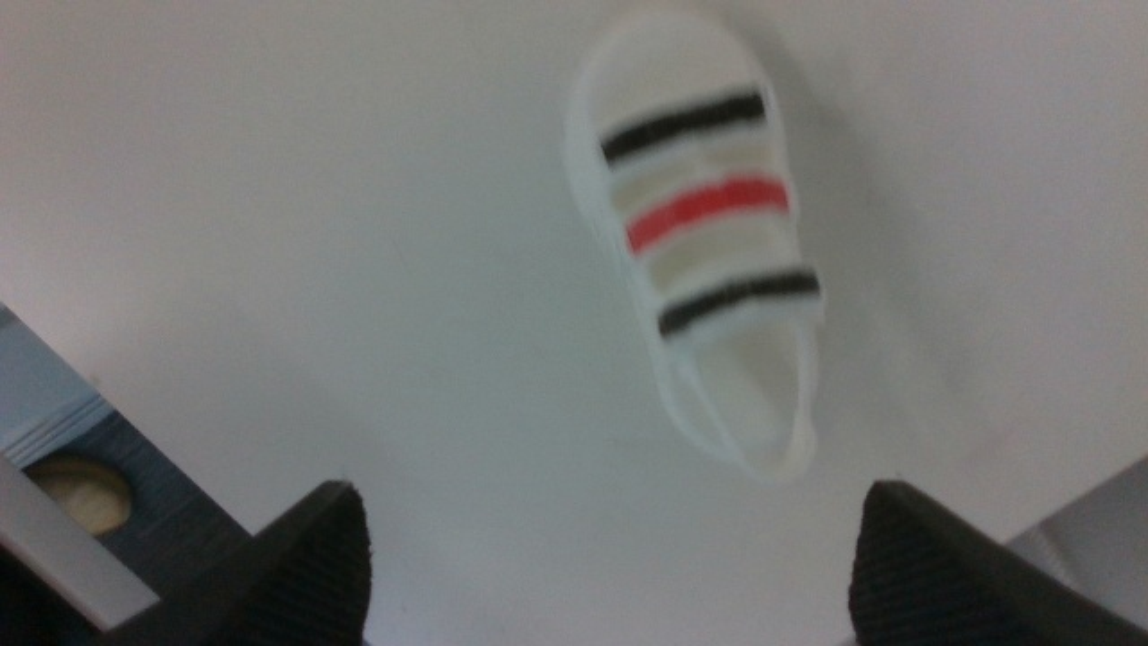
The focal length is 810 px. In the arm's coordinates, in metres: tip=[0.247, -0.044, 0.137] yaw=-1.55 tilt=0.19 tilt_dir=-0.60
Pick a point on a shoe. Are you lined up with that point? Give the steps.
Shoe: pixel (707, 234)
Going straight down, the gripper lands at: (546, 353)
Offset right in the picture: about 0.034 m
Offset up in the picture: about 0.039 m
Picture right, in the arm's axes = (cos(yaw), sin(yaw)) = (cos(-1.55), sin(-1.55)) = (0.021, -1.000)
Picture up, in the arm's axes = (-sin(yaw), cos(yaw)) = (1.000, 0.021)
Move = offset right * picture right + offset up * picture up = 0.034 * (0.021, -1.000) + 0.039 * (1.000, 0.021) = (0.040, -0.033) m
Target = tip + move = (0.247, -0.044) + (0.040, -0.033) = (0.287, -0.077) m
Distance to move = sqrt(0.040^2 + (-0.033)^2) = 0.052 m
Lined up (within 0.02 m)? 0.052 >= 0.02, so no
